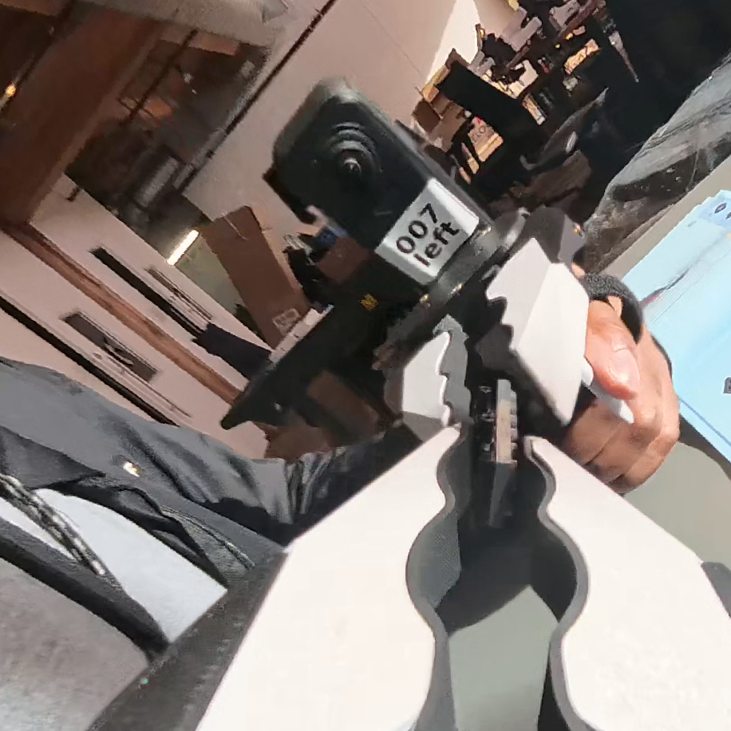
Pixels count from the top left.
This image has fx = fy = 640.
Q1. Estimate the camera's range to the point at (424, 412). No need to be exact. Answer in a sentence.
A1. It's 20cm away.

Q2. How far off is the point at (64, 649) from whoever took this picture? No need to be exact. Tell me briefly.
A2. 23cm from the camera.

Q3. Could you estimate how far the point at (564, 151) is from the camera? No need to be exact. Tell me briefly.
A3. Depth: 114cm.

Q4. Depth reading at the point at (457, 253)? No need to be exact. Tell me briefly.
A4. 30cm from the camera.

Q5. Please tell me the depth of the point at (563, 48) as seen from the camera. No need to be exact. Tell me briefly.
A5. Around 382cm.

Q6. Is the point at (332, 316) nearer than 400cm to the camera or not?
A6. Yep

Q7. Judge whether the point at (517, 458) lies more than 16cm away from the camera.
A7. Nope

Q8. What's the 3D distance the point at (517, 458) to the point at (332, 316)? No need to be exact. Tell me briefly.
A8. Somewhere around 183cm.

